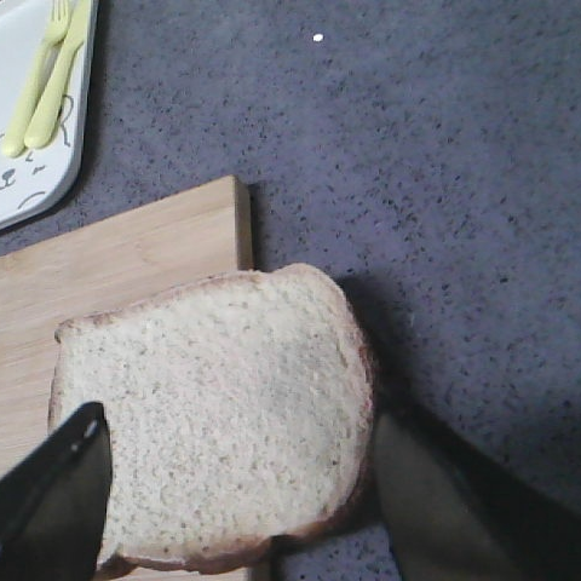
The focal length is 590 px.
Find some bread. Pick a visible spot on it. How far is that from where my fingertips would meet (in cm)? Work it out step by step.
Where the fingertips would meet: at (249, 440), depth ≈ 11.7 cm
Bread: at (216, 400), depth ≈ 21.7 cm
Ahead = object depth − fingertip depth = 21.7 − 11.7 = 10.0 cm
Right of the fingertips ≈ -1.0 cm
Down from the fingertips ≈ 1.3 cm
Straight-line distance = √(ahead² + right² + down²) = √(10.0² + (-1.0)² + 1.3²) = 10.1 cm
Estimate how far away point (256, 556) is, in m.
0.188
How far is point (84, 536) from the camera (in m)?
0.094
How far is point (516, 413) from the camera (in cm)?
19.8
